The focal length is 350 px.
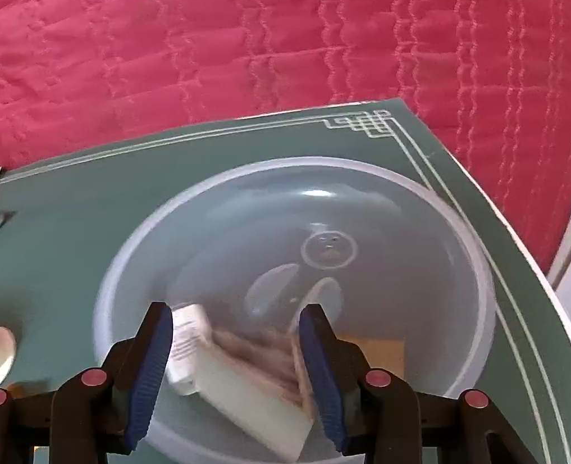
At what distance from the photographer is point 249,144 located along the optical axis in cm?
37.5

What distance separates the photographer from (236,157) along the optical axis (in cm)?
35.5

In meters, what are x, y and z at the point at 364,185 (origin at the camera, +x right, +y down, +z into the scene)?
(0.058, -0.034, 0.248)

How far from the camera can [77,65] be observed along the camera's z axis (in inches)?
14.46

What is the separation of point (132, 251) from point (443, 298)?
19.4 cm

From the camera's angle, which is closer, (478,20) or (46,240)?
(46,240)

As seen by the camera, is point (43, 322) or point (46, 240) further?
point (46, 240)

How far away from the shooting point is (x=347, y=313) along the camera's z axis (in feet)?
0.643

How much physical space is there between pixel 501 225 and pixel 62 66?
0.539 metres

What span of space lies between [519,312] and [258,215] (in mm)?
200

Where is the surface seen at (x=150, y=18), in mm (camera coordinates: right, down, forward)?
(-159, -268, 348)

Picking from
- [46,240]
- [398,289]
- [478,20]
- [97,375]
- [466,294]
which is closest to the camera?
[97,375]

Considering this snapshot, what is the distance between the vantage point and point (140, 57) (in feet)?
1.240

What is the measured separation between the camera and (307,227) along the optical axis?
0.252 m

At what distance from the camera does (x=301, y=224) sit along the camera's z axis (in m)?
0.255

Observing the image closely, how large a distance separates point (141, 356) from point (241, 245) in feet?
0.555

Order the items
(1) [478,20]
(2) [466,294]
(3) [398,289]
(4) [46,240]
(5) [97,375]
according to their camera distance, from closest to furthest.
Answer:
(5) [97,375] → (2) [466,294] → (3) [398,289] → (4) [46,240] → (1) [478,20]

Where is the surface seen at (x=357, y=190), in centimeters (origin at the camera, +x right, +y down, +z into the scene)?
(5.3, -3.0, 25.0)

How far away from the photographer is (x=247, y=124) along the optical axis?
41.4 centimetres

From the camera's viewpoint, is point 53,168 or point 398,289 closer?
point 398,289

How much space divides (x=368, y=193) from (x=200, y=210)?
124mm

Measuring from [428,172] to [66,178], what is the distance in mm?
417

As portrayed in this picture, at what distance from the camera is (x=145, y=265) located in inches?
8.38
